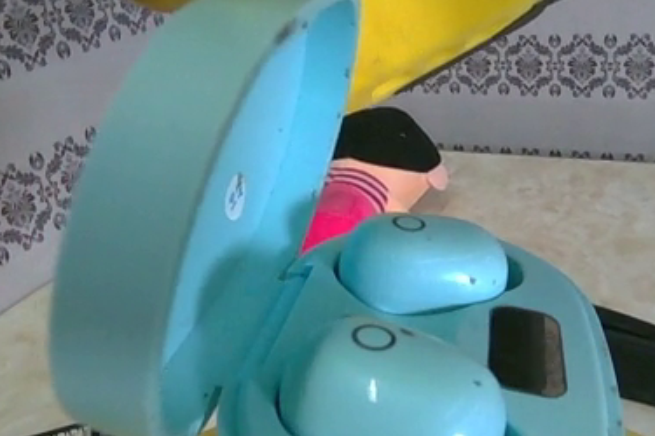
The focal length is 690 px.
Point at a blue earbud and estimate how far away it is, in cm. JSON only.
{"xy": [406, 264], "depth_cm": 8.0}
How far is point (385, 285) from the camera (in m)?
0.080
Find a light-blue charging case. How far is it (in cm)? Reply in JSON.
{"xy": [243, 46], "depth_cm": 5.4}
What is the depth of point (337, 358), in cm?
6.1
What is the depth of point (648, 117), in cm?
74.5
